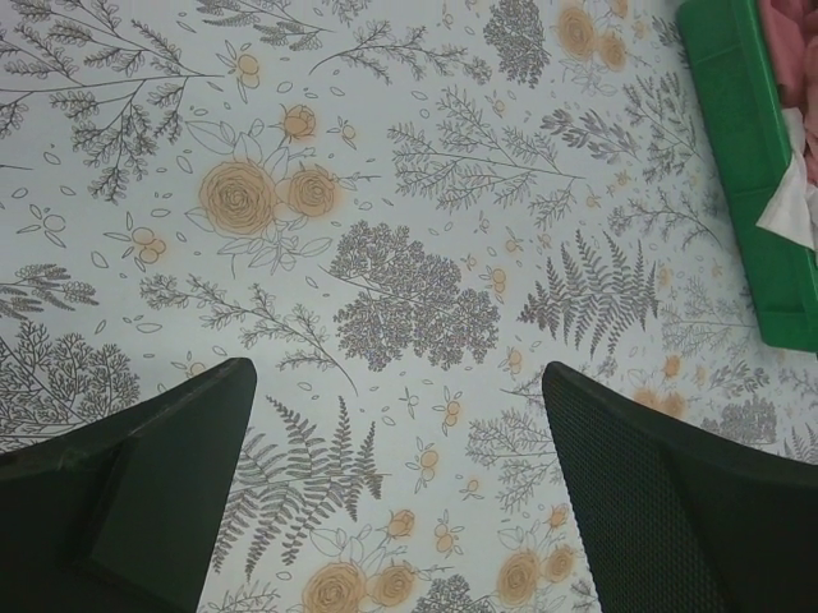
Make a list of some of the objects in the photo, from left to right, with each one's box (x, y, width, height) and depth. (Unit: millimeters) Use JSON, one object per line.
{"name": "green plastic bin", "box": [677, 0, 141, 352], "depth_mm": 404}
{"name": "white cloth", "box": [757, 109, 61, 141], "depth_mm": 413}

